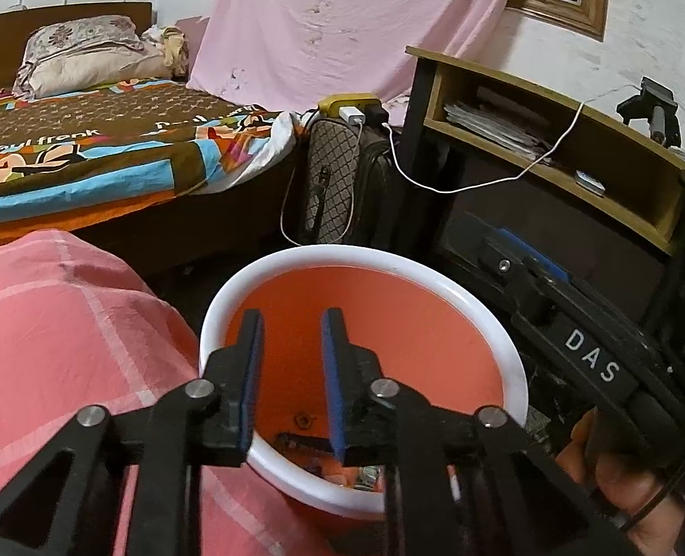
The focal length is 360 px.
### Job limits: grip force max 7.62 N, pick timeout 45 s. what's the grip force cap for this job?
The grip force is capped at 7.62 N.

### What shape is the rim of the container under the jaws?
The rim is round.

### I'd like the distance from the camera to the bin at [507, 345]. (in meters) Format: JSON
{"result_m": 0.310}

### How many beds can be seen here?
One

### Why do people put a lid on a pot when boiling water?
A lid traps heat, so the water boils faster.

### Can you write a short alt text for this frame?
Gripper jaws reach over an orange tub with a white rim in a bedroom.

